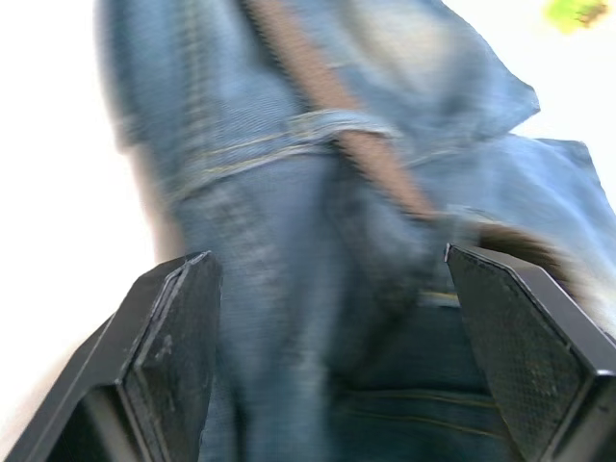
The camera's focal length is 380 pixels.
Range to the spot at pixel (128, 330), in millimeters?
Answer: 62 millimeters
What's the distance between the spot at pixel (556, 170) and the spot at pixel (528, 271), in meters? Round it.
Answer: 0.25 meters
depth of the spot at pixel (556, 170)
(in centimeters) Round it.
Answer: 27 centimeters
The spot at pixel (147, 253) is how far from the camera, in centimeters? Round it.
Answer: 13 centimeters
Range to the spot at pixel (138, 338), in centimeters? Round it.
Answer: 6 centimeters
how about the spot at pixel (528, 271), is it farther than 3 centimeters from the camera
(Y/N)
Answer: Y
